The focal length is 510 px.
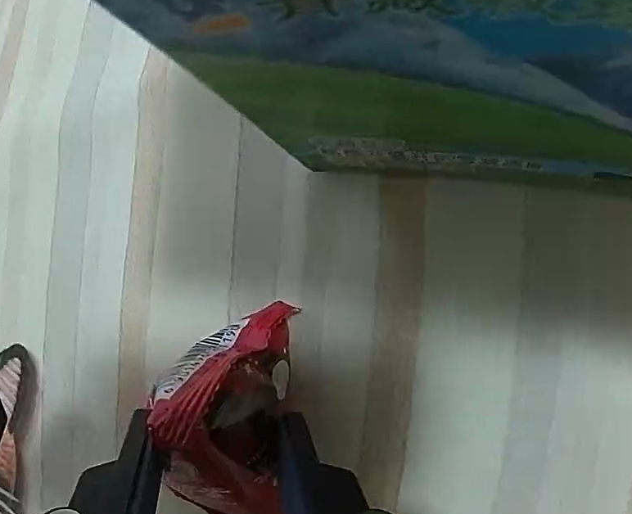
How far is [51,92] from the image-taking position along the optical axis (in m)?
0.186

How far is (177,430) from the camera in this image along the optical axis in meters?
0.110

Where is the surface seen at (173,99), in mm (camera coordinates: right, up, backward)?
(-47, 55, -165)

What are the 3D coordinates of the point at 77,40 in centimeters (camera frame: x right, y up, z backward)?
(-9.6, 9.3, -18.4)

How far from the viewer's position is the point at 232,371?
0.402ft

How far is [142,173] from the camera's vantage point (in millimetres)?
167

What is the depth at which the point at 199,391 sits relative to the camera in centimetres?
11.6

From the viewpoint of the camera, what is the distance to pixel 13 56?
0.198 metres

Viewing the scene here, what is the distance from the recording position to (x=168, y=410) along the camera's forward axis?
114mm

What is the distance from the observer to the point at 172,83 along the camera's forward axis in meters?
0.165

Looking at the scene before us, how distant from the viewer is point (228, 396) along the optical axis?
0.121 m
